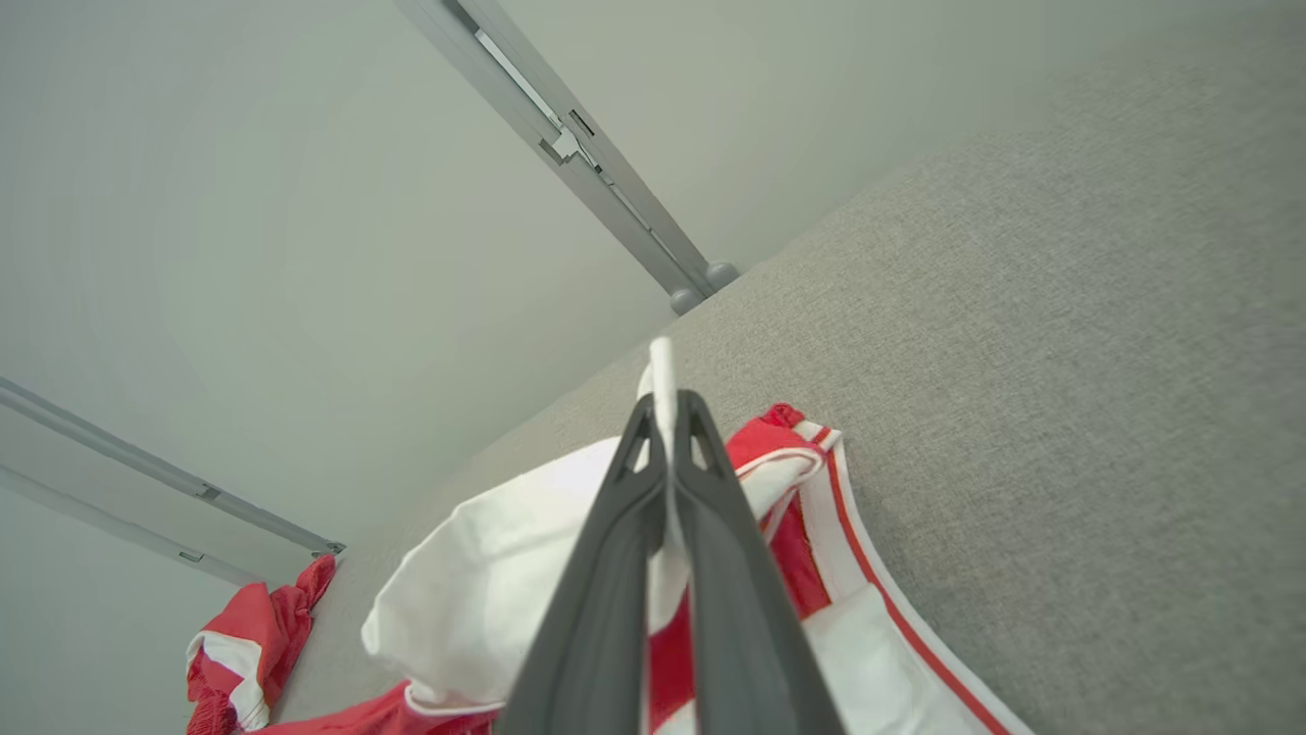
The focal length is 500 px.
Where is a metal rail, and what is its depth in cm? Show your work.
Pixel: (612, 195)
Edges: (542, 160), (591, 115)
Span in the image = sqrt((591 - 542)^2 + (160 - 115)^2) = 67 px
Physical span: about 7.6 cm
Depth = focal length * physical span / span in the image = 500 * 7.6 / 67 = 56.7 cm
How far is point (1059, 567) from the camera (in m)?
0.141
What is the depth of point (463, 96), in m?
0.543
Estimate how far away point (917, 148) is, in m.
0.573
